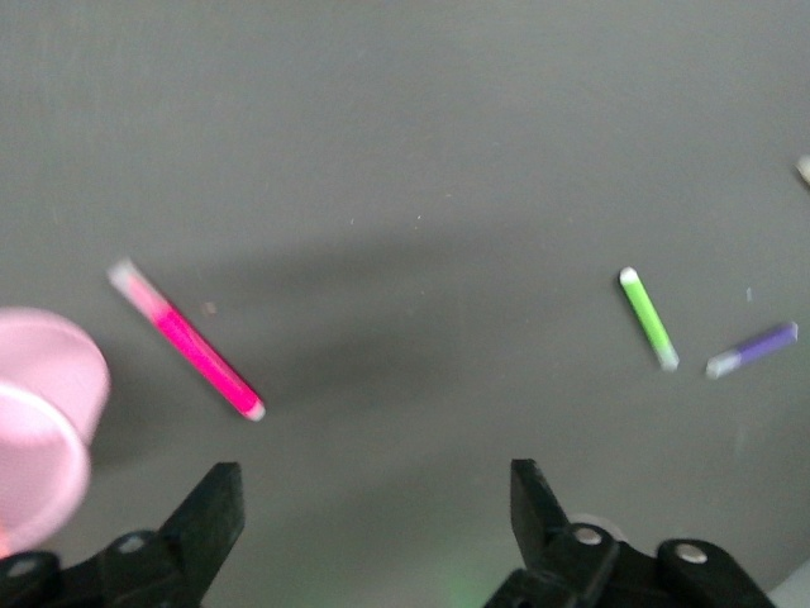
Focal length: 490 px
Question: After rotating the image 180 degrees, would the pink marker at (x=128, y=279) be shown higher than the pink cup at (x=55, y=376)?
Answer: No

Question: For someone looking through this camera's viewfinder, is the pink marker at (x=128, y=279) on their left or right?
Answer: Left

